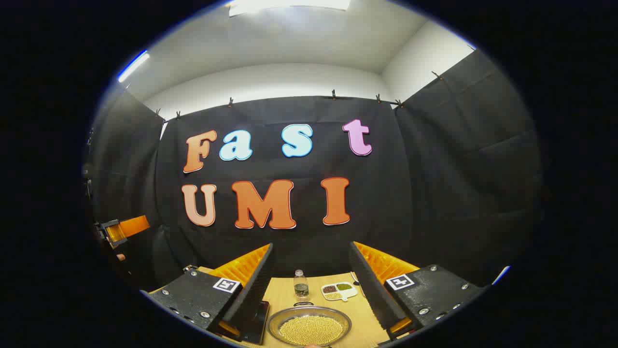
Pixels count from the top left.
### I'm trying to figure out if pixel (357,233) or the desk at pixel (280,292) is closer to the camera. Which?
the desk at pixel (280,292)

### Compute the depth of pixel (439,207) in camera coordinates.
~649 mm

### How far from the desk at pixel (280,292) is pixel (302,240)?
~348 mm

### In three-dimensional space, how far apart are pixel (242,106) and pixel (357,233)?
~1189 mm

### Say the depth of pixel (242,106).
~899 mm

